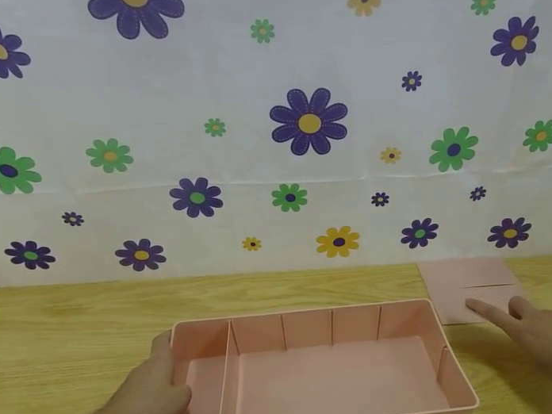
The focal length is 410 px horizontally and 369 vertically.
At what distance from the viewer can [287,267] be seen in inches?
25.93

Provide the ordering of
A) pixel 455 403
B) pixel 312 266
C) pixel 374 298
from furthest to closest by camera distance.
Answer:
pixel 312 266 > pixel 374 298 > pixel 455 403

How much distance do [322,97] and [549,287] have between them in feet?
1.548

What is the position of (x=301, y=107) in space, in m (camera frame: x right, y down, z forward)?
(0.033, -0.137, 0.516)

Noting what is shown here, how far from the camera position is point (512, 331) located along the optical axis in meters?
0.405

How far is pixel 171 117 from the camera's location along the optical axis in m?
0.535

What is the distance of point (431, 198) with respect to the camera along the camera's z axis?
596 mm

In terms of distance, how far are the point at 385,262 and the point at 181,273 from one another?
13.00 inches

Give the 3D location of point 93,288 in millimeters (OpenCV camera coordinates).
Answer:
(-282, 143, 675)

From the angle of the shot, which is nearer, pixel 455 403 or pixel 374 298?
pixel 455 403

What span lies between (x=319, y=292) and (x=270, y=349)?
138 millimetres

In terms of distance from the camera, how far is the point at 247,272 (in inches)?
26.13

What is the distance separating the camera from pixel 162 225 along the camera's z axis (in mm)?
625

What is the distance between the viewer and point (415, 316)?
49.1cm

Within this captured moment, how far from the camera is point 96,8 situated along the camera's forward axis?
472 mm

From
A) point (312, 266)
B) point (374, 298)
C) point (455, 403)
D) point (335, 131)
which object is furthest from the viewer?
point (312, 266)

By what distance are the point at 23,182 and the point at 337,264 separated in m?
0.450

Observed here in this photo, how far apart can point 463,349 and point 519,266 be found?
0.753ft

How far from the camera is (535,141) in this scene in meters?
0.538

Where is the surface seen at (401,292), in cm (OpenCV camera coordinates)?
(19.3, 14.6, 59.7)

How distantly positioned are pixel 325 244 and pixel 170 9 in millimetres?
390

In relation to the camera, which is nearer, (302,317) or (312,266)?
(302,317)
